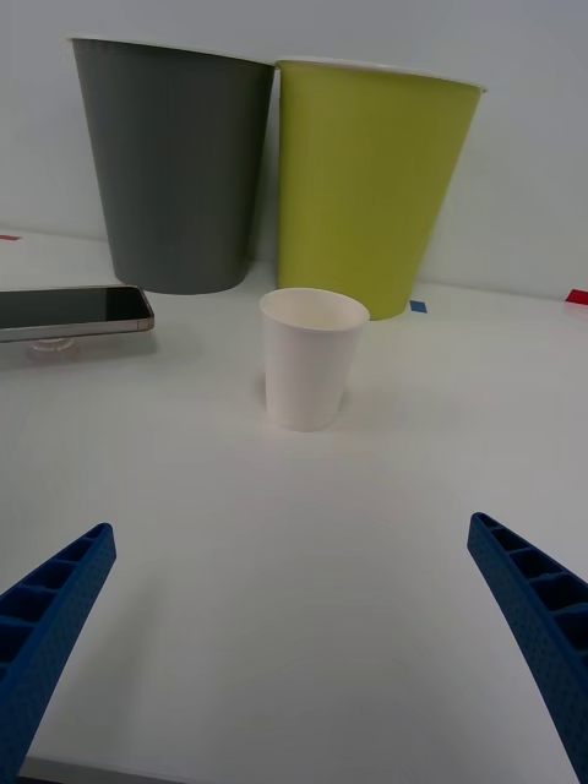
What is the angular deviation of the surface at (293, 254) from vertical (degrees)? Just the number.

6

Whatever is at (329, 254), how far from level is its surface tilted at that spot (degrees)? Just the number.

84

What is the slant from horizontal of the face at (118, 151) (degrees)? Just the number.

82

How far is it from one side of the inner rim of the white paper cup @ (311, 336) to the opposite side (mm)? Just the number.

64

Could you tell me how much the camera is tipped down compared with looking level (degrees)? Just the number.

31

